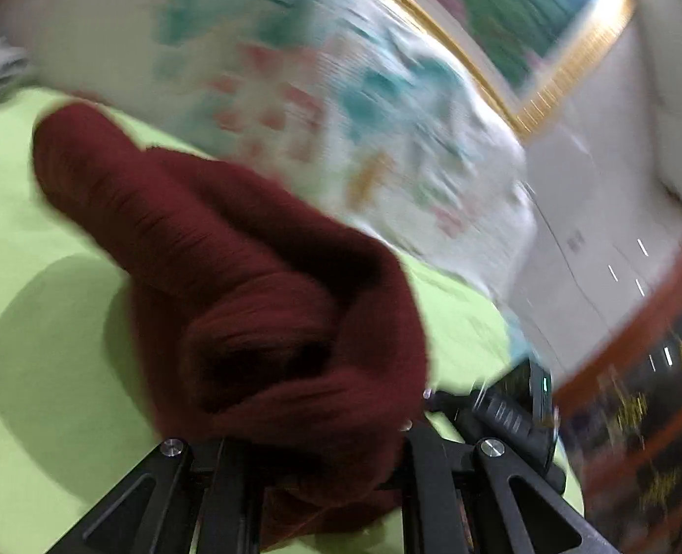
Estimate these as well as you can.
Input: Camera-to-white floral pillow @ (314, 89) range? Round it. Don't use digits.
Output: Thirty-eight centimetres
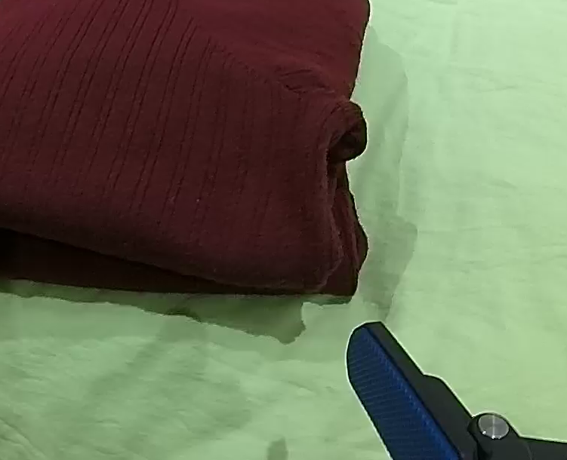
Input: Camera-to-dark red ribbed garment @ (147, 118) range? Round it. Don't use digits.
Output: Eighteen centimetres
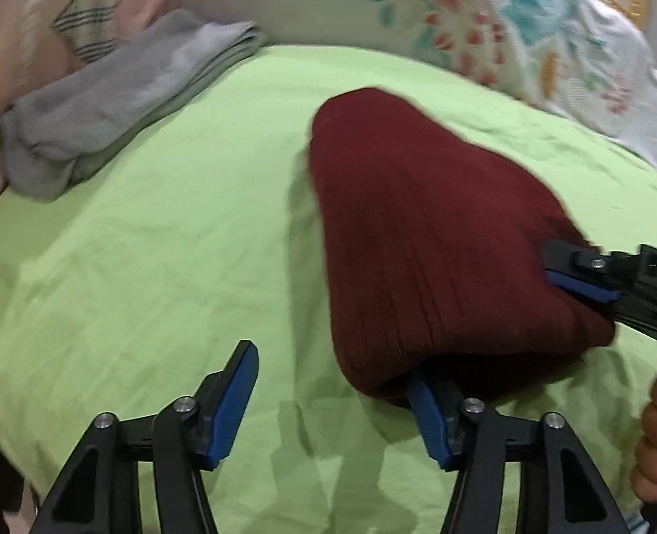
Input: Camera-to-point (120, 339) range? Round it. Don't use digits.
Output: Fifteen centimetres
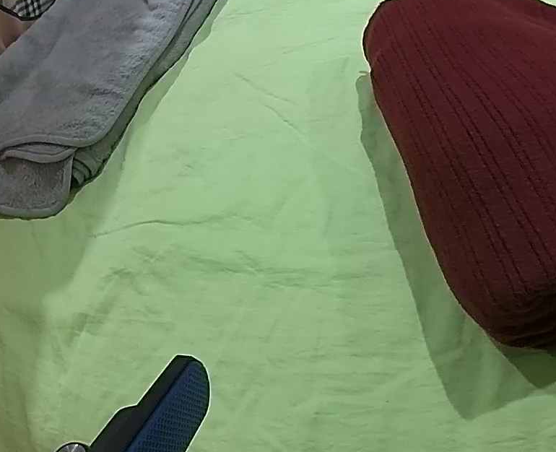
Input: Camera-to-folded grey towel @ (102, 51) range? Round it. Don't use digits.
Output: Forty-four centimetres
